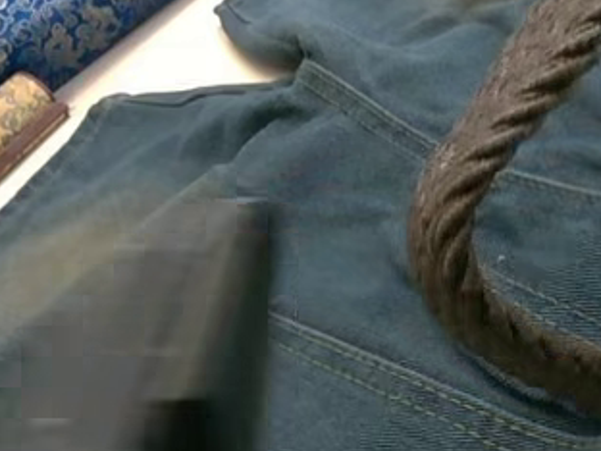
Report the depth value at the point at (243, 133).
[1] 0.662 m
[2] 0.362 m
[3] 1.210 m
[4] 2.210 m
[2]
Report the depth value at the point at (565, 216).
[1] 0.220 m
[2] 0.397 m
[1]
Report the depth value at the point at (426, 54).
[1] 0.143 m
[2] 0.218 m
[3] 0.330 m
[3]
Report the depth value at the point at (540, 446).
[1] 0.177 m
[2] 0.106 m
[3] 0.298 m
[1]
